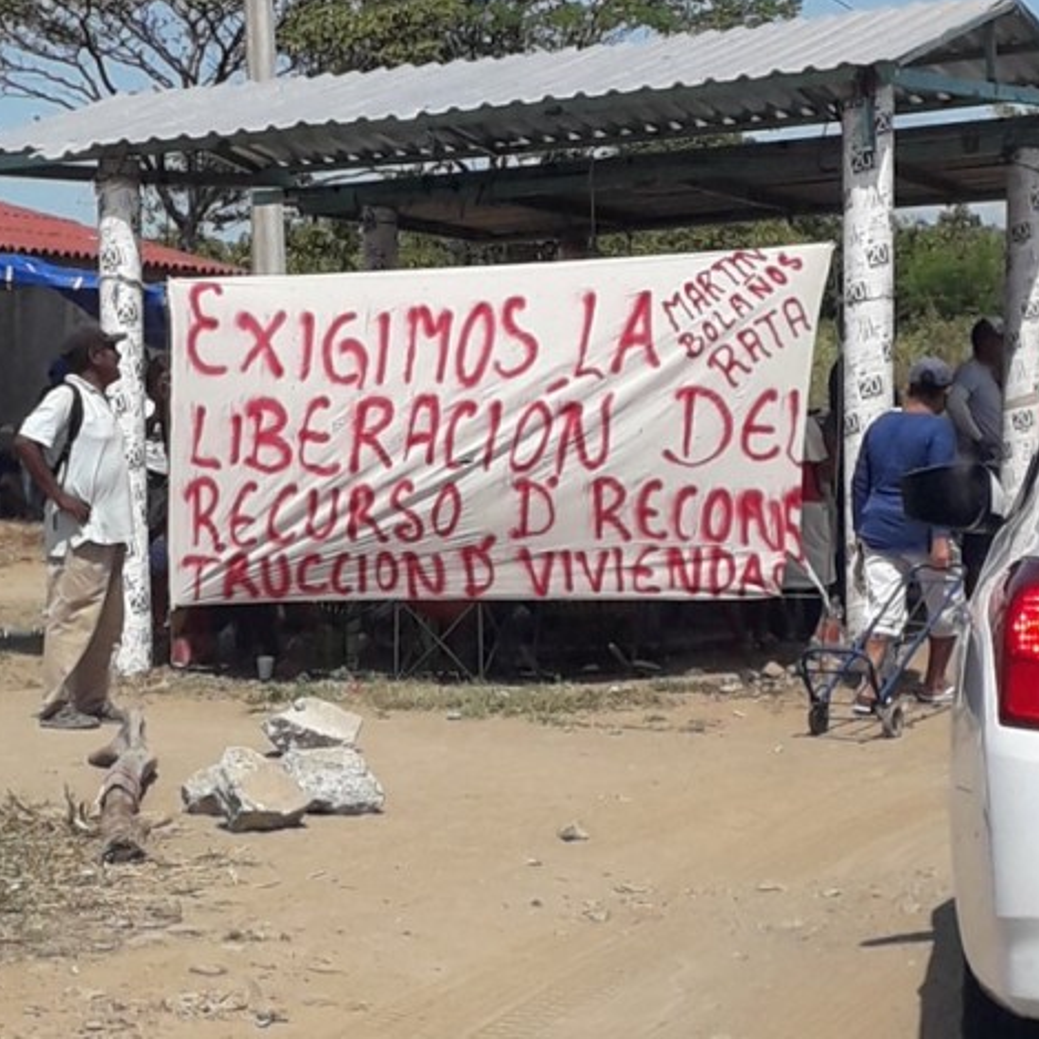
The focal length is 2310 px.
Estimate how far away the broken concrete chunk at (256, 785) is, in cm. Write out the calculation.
Endpoints: (217, 791), (304, 791)
Actual size: about 30.4 cm
Size in pixels = 304 - 217 = 87 px
Depth = focal length * actual size / size in pixels = 2310 * 30.4 / 87 = 807.2 cm
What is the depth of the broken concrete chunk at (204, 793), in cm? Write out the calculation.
Endpoints: (214, 763), (214, 817)
Actual size: about 19.2 cm
Size in pixels = 817 - 763 = 54 px
Depth = focal length * actual size / size in pixels = 2310 * 19.2 / 54 = 821.3 cm
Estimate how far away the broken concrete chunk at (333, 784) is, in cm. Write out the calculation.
Endpoints: (281, 756), (382, 810)
Actual size: about 41.5 cm
Size in pixels = sqrt((382 - 281)^2 + (810 - 756)^2) = 115 px
Depth = focal length * actual size / size in pixels = 2310 * 41.5 / 115 = 833.6 cm
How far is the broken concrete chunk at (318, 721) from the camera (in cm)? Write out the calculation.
Endpoints: (263, 728), (361, 719)
Actual size: about 39.4 cm
Size in pixels = sqrt((361 - 263)^2 + (728 - 719)^2) = 98 px
Depth = focal length * actual size / size in pixels = 2310 * 39.4 / 98 = 928.7 cm
